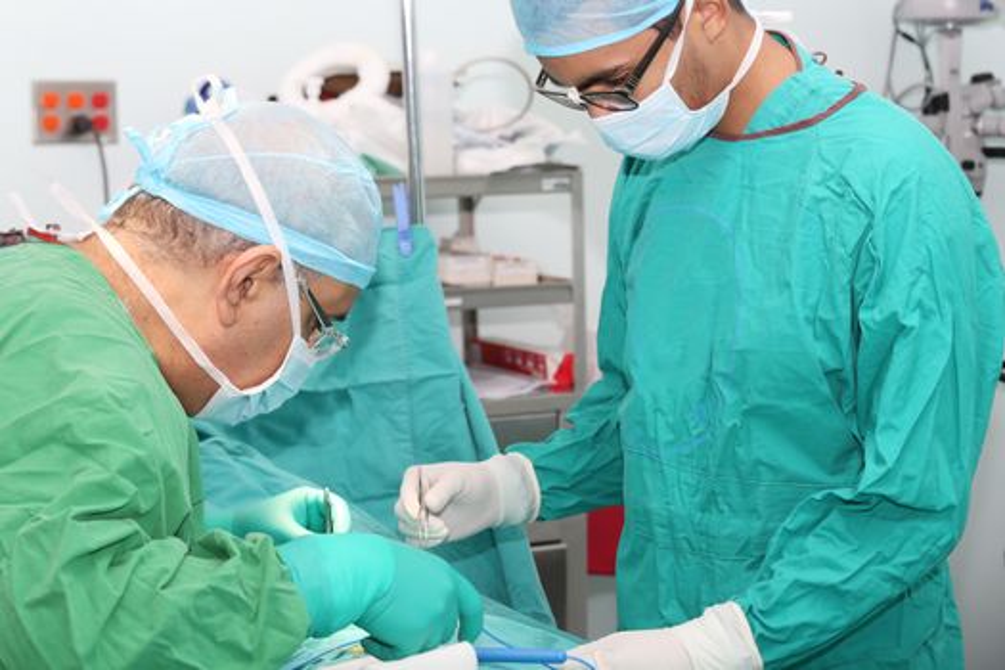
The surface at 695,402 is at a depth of 2.08 metres.
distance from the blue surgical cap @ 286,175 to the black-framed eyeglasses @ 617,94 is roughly 0.39 metres
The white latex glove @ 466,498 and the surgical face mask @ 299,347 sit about 0.42 metres from each other.
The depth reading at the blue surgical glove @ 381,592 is 1.77 metres.
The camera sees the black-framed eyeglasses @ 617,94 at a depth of 2.04 metres.
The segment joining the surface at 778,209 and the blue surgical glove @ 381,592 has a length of 0.58 metres.
